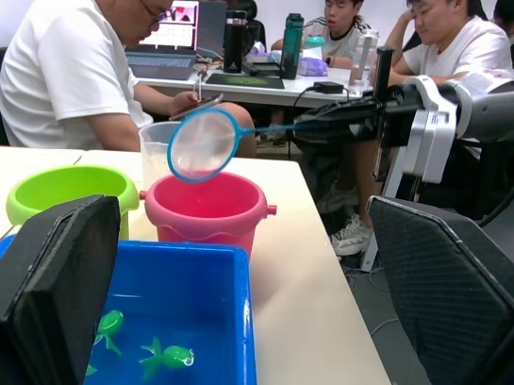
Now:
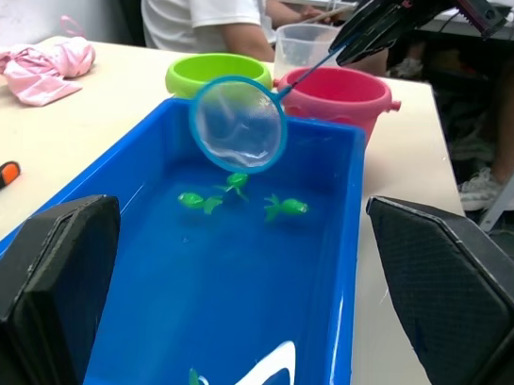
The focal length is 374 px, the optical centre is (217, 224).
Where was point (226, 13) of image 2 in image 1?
[91, 105]
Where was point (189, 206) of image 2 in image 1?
hidden
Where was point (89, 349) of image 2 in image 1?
on the gripper
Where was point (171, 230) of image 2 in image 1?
out of view
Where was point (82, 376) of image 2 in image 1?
on the gripper
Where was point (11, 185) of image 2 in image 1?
out of view
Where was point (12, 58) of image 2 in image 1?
out of view
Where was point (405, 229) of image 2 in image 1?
on the gripper
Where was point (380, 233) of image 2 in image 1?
on the gripper
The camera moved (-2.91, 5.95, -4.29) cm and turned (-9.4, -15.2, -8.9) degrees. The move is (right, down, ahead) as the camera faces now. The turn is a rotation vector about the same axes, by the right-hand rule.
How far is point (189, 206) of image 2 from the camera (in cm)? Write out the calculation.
Same point in image 1: hidden, so can't triangulate
Estimated depth ≈ 33.1 cm
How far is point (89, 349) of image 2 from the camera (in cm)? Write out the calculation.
Same point in image 1: it moves with the camera, so can't triangulate
Estimated depth ≈ 7.5 cm
